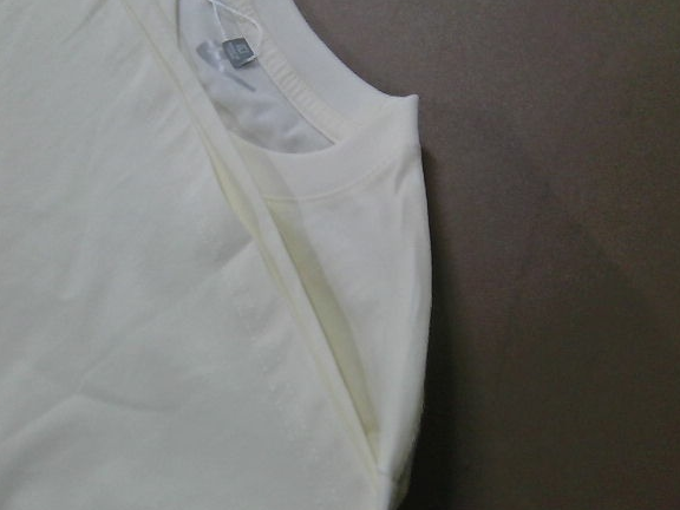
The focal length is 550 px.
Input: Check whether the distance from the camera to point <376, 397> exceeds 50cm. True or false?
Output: False.
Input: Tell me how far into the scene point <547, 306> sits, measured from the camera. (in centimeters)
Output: Close to 20.3cm.
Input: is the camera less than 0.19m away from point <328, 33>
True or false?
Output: False.
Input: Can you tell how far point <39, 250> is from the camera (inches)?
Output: 10.6in from the camera.
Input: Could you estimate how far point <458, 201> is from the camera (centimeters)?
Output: 21.8cm from the camera.
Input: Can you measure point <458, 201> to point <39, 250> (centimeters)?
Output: It's about 20.5cm.
